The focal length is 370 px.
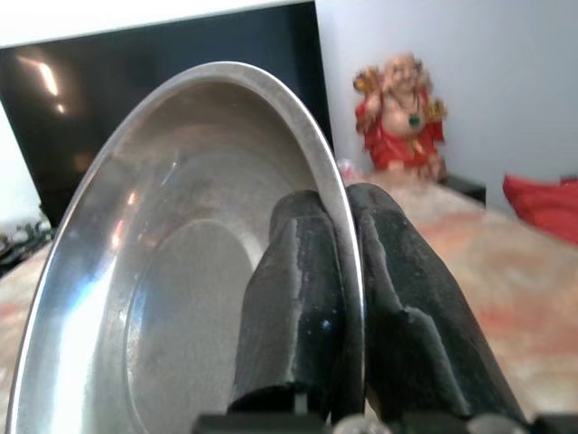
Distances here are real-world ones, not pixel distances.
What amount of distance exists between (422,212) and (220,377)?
1.692 feet

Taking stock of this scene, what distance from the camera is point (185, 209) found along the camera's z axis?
0.17 meters

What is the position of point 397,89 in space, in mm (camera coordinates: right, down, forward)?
(367, -431, 1225)

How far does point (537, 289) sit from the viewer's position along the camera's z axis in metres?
0.34

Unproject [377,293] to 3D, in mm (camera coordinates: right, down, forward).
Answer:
(15, 13, 61)

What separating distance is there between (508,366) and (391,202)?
25.5 centimetres

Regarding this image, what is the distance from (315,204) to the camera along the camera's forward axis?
79 millimetres

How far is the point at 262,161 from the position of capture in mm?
133

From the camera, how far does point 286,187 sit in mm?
124

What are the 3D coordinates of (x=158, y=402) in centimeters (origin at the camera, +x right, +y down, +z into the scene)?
(-5.3, 7.5, 14.6)

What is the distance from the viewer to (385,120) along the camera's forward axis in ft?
4.06

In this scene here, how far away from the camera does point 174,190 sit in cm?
17.4

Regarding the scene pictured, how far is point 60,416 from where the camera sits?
0.530 feet

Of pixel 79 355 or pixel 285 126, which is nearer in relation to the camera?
pixel 285 126

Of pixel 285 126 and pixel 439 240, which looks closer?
pixel 285 126

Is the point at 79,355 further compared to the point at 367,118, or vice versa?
the point at 367,118

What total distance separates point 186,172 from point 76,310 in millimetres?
93

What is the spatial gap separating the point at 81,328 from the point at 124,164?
0.281 ft

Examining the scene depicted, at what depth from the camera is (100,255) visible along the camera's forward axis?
0.627 feet

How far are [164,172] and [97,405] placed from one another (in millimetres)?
112

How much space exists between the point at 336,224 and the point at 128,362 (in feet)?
0.47

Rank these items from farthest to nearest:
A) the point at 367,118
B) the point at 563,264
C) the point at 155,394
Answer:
1. the point at 367,118
2. the point at 563,264
3. the point at 155,394

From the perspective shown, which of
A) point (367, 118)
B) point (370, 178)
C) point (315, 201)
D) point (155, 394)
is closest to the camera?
point (315, 201)
